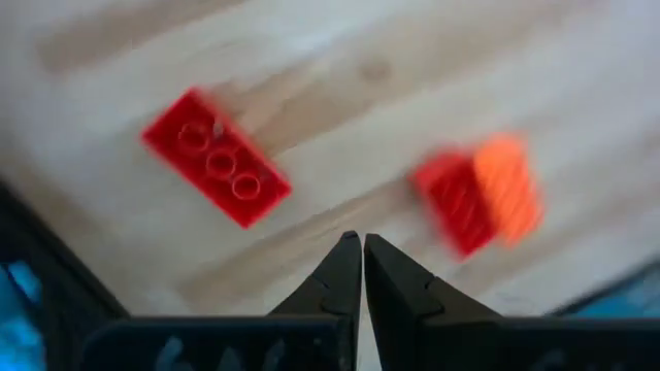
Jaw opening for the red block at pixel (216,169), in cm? Roughly 3.2 centimetres.
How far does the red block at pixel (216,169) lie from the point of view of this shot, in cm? Estimated at 15.4 centimetres.
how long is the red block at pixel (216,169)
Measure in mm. It comes to about 66 millimetres.
